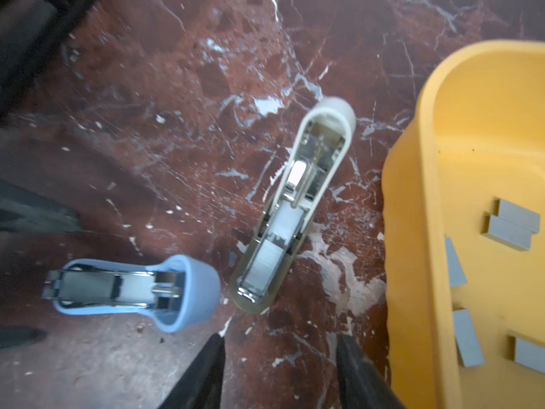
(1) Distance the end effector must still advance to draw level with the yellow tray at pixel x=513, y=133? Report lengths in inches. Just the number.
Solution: 3.6
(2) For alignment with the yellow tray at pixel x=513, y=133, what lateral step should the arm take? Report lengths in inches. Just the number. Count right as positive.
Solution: 6.0
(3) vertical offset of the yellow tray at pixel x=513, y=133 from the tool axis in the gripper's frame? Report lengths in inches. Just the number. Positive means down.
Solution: -2.4
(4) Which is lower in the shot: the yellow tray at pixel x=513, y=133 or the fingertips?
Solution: the fingertips
